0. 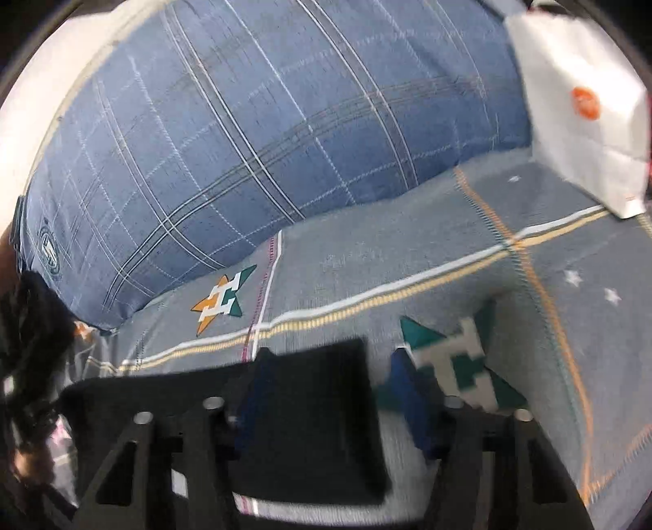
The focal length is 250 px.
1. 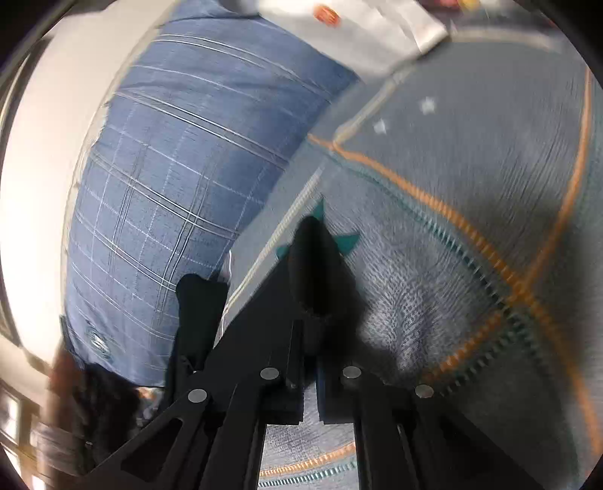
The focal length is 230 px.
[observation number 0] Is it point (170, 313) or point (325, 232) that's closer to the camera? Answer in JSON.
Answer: {"answer": "point (325, 232)"}
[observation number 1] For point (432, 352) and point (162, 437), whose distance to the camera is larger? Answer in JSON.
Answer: {"answer": "point (432, 352)"}
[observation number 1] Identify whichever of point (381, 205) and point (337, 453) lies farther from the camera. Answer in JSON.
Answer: {"answer": "point (381, 205)"}
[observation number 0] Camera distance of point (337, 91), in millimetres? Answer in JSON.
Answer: {"answer_mm": 208}
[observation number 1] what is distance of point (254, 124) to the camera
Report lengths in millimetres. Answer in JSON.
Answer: {"answer_mm": 303}
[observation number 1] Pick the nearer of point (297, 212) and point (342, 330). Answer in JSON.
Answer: {"answer": "point (342, 330)"}
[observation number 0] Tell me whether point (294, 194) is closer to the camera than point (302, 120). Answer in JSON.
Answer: {"answer": false}
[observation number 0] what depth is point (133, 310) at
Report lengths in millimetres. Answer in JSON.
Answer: {"answer_mm": 388}
